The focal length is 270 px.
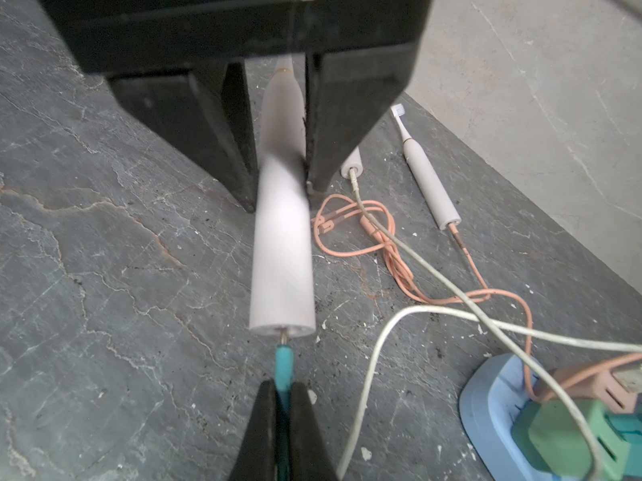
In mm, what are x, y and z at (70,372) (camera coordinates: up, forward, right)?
(-71, 135, -143)

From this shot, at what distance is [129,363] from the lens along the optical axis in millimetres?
150

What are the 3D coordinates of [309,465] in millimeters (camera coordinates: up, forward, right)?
(-47, 61, -3)

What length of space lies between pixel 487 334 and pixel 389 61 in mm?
318

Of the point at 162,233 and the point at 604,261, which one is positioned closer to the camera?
the point at 162,233

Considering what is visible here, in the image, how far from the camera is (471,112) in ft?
1.712

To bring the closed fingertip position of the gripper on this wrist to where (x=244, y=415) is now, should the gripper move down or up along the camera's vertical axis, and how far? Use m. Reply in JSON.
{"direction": "down", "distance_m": 0.053}

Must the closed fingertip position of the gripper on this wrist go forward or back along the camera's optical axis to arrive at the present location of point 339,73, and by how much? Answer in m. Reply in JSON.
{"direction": "back", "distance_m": 0.038}

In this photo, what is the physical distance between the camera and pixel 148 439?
0.456 feet

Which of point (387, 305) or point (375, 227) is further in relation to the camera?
point (375, 227)

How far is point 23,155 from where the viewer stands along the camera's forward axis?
17.6 cm

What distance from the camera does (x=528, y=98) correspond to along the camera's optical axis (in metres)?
0.479

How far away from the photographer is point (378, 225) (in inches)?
11.28

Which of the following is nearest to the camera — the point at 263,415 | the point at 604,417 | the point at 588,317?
the point at 263,415

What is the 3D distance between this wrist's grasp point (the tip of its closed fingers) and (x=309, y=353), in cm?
11.6

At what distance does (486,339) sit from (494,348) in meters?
0.011

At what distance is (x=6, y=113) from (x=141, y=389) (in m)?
0.235

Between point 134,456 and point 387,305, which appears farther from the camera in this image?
point 387,305

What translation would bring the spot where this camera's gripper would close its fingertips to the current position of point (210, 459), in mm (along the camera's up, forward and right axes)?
(-68, 54, -52)

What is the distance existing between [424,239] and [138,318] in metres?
0.301

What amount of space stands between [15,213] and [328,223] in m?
0.242

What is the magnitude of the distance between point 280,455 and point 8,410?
0.164 metres

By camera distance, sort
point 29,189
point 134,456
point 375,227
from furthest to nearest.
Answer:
point 375,227 → point 29,189 → point 134,456

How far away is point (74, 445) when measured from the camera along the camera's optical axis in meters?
0.124

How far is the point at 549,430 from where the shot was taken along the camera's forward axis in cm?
20.1

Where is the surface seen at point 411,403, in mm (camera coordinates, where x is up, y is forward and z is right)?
(-121, 226, 69)

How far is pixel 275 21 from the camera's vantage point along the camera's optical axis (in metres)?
0.047
